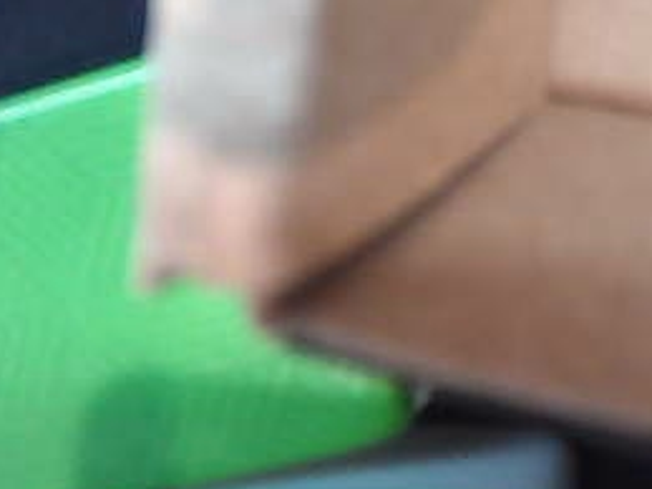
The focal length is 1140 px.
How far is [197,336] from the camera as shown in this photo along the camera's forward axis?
0.302ft

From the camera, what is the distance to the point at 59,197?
3.67 inches

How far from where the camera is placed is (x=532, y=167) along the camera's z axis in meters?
0.092

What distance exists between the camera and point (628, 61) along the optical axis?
0.091 meters

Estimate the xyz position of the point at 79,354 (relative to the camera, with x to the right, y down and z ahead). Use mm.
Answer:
(-19, 8, 95)

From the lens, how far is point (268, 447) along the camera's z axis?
93mm

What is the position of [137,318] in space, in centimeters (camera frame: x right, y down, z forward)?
(-1.4, 0.6, 9.3)

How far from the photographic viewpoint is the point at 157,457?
0.095m

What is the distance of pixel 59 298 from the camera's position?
94 mm

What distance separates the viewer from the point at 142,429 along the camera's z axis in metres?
0.095

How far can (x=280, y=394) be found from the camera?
0.092m
